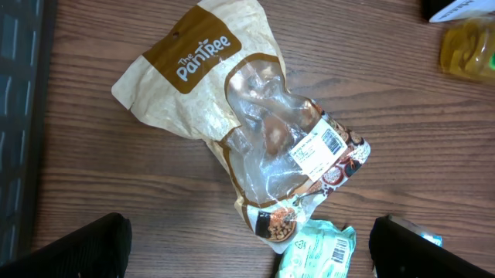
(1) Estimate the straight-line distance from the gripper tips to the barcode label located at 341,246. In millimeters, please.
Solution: 211 millimeters
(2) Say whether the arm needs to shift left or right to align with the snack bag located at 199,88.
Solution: Left
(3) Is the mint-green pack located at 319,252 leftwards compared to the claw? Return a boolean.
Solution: False
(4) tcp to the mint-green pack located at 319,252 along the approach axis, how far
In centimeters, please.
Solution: 11.0 centimeters
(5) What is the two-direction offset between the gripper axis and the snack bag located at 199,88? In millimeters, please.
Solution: Left by 38 millimeters / up by 21 millimeters
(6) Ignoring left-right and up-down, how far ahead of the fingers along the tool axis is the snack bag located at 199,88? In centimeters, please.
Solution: 12.6 centimeters
